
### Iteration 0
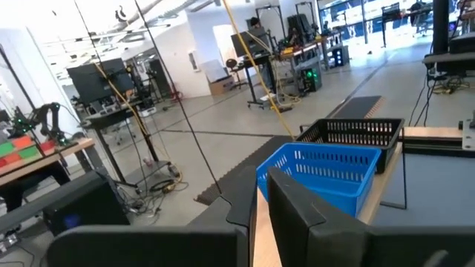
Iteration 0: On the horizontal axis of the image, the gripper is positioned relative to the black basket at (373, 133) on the left.

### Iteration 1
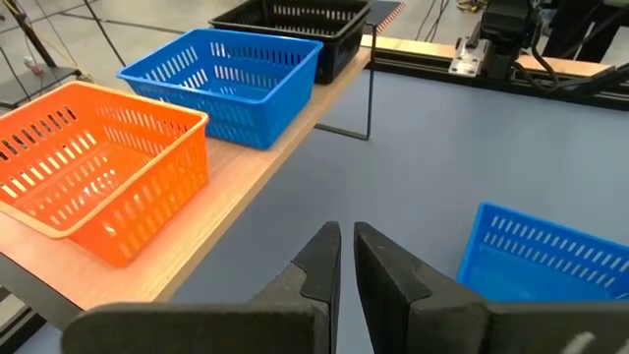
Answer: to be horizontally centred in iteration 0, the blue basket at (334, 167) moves left.
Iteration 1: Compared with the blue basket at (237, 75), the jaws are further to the right in the image.
